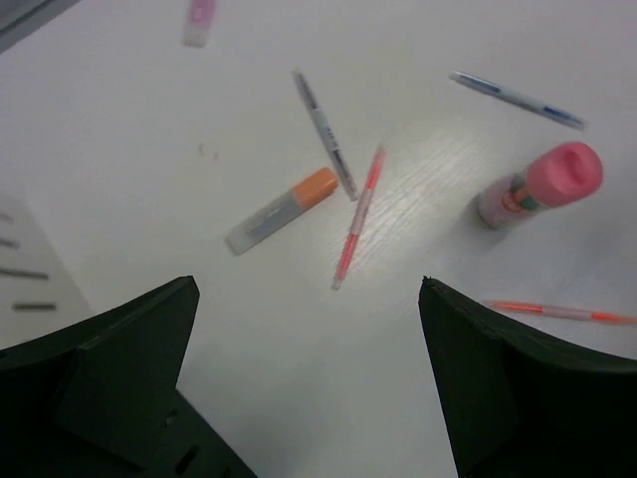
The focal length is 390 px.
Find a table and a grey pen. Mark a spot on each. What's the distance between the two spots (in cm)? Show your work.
Table: at (478, 30), depth ~ 42.4 cm
Grey pen: at (322, 123), depth ~ 39.6 cm
Gap across the image ~ 20.4 cm
Depth gap = 42.4 - 39.6 = 2.8 cm
Total distance = sqrt(gap across the image**2 + depth gap**2) = sqrt(20.4**2 + 2.8**2) = 20.6 cm
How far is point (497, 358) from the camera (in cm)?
8.4
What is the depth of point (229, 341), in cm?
36.2
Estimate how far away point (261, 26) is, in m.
0.41
